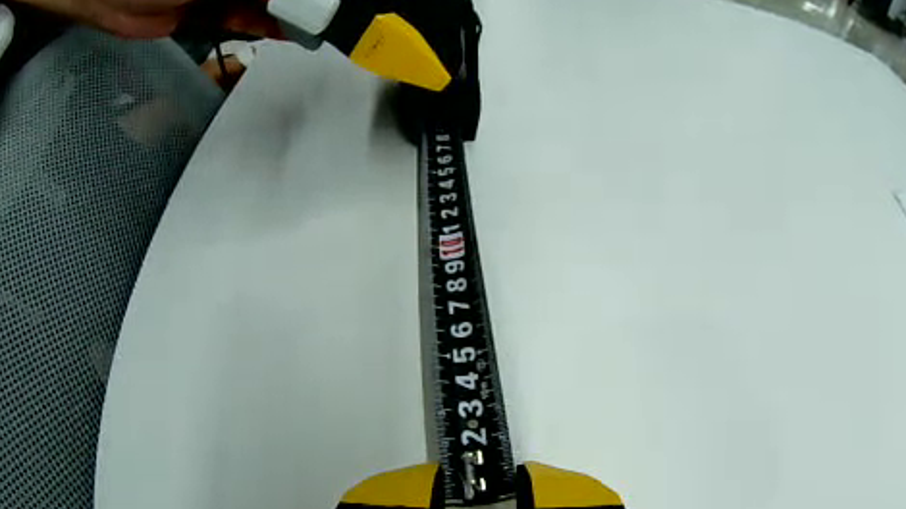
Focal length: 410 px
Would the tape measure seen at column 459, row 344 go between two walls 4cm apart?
yes
